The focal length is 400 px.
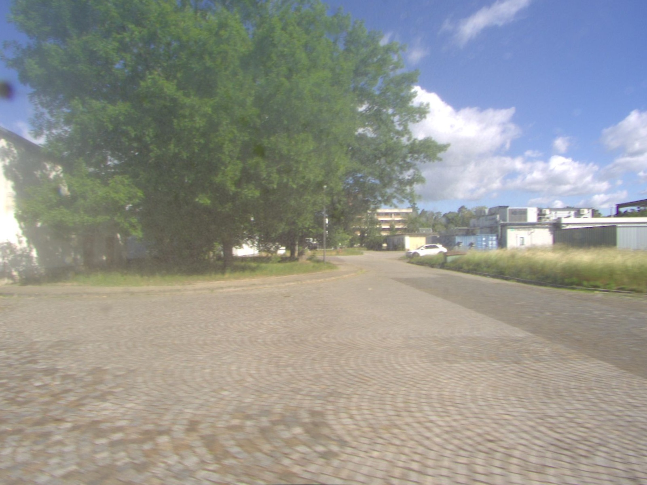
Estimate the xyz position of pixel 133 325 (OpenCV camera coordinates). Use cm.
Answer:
(-375, 157, 761)

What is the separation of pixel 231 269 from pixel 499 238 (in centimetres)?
3760

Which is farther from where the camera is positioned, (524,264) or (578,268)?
(524,264)

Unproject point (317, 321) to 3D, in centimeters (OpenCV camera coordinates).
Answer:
(-14, 157, 821)

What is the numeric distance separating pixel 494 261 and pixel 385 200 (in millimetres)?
10125

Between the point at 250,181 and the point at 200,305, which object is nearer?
the point at 200,305

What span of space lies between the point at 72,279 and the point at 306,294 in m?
9.19

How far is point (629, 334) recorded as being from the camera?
712 centimetres

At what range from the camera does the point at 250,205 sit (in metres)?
15.9

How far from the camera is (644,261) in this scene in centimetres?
1510

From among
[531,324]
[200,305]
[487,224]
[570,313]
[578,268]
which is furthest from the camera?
[487,224]

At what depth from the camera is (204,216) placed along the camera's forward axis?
1967 cm

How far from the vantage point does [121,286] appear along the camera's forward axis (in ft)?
46.8

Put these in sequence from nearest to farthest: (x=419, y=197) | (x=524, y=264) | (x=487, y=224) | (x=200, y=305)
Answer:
(x=200, y=305)
(x=524, y=264)
(x=419, y=197)
(x=487, y=224)

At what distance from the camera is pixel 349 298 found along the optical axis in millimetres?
11972

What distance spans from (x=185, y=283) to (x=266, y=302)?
18.5 feet

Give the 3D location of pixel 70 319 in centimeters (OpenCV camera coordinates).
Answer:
(-552, 162, 839)

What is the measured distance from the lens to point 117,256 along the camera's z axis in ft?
74.7

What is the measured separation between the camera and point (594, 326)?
303 inches

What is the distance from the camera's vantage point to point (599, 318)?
28.5 ft

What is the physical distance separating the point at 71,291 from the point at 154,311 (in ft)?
18.8

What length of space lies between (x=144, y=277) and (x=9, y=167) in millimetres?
6366
